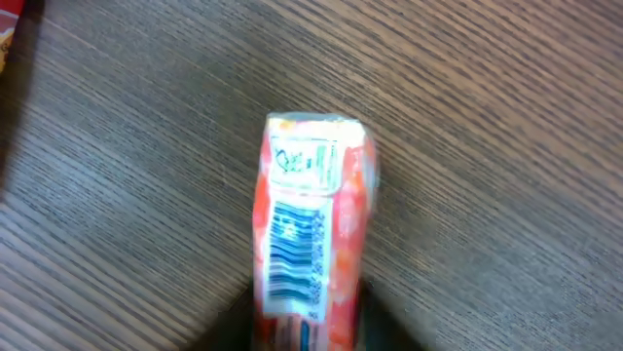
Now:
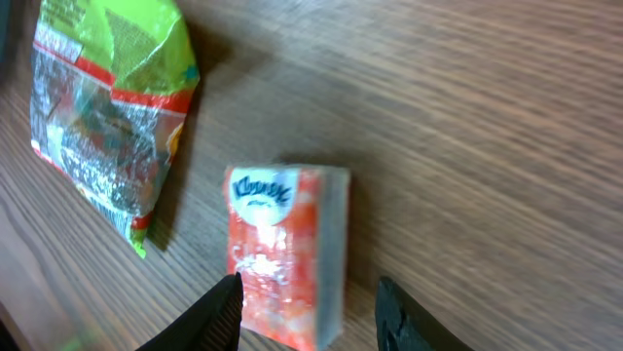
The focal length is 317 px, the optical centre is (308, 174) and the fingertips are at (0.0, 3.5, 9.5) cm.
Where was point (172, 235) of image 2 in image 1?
[3, 195]
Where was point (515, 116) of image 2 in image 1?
[443, 75]
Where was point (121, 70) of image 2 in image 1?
out of view
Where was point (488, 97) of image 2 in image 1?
[420, 51]
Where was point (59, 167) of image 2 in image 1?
out of view
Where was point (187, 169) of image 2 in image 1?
[24, 99]
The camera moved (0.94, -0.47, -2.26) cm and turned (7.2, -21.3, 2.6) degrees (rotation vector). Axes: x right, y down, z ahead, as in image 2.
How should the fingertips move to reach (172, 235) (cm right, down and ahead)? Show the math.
Same point in image 1: (3, 195)
Lens distortion: small
Without the rotation = (3, 195) rotated by (-7.2, 21.3, -2.6) degrees = (175, 235)
Disparity in x = 175 - 172 = 3 px, too small to triangulate
Estimated depth ≈ 19.9 cm
Right of the camera = (x - centre x) · depth / focal length = (172 - 308) · 19.9 / 317 = -8.5 cm
Down from the camera = (y - centre y) · depth / focal length = (235 - 174) · 19.9 / 317 = 3.8 cm
Offset = (right, down, depth) - fingertips = (-8.5, 3.8, 19.9) - (0.0, 3.5, 9.5) = (-8.5, 0.3, 10.4) cm
Between the fingers? no
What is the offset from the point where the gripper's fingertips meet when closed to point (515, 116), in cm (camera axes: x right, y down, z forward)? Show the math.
Same point in image 1: (443, 75)
Lens distortion: small
Without the rotation = (443, 75) rotated by (-7.2, 21.3, -2.6) degrees = (603, 86)
Disparity in x = 603 - 515 = 88 px
Pixels from centre = 603 - 308 = 295 px
Depth = (focal length · move right - pixels from centre · move ahead) / disparity = (317 · 0.94 - 295 · (-2.26)) / 88 = (297.98 - (-666.7)) / 88 = 964.68 / 88 = 11.0 cm
Right of the camera = (x - centre x) · depth / focal length = (515 - 308) · 11.0 / 317 = 7.2 cm
Down from the camera = (y - centre y) · depth / focal length = (116 - 174) · 11.0 / 317 = -2.0 cm
Offset = (right, down, depth) - fingertips = (7.2, -2.0, 11.0) - (0.0, 3.5, 9.5) = (7.2, -5.5, 1.5) cm
Between the fingers? no
